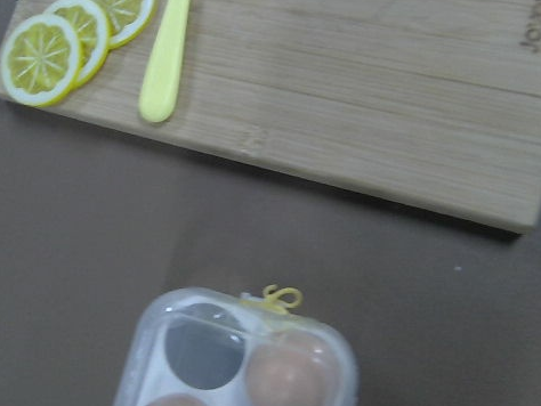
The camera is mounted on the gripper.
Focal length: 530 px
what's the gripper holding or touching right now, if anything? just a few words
nothing that can be seen
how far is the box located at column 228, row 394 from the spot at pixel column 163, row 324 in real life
4.8 centimeters
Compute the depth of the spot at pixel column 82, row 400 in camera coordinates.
30.1 centimeters
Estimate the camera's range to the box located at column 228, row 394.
24.6 centimeters
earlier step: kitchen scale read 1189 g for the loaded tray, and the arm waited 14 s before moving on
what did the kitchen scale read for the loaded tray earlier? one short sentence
the scale read 1189 g for the loaded tray.
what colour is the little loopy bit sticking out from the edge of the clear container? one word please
yellow
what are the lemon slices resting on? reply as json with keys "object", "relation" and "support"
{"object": "lemon slices", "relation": "on", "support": "wooden cutting board"}
